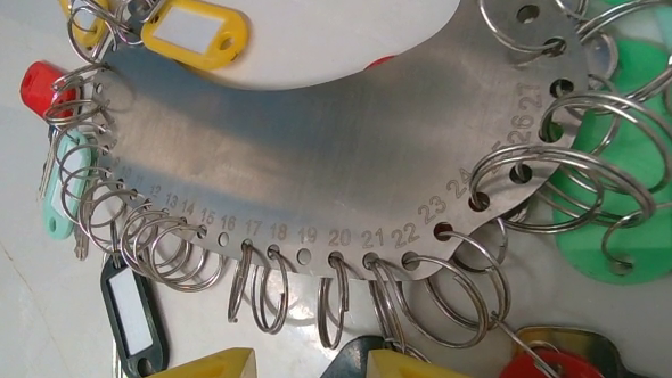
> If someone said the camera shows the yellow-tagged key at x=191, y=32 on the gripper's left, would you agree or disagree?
agree
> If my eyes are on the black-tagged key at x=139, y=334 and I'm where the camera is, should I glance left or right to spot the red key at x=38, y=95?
left
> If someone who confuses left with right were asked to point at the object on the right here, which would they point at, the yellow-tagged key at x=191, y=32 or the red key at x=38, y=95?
the red key
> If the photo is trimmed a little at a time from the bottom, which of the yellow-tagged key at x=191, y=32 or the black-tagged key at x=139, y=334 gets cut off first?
the black-tagged key
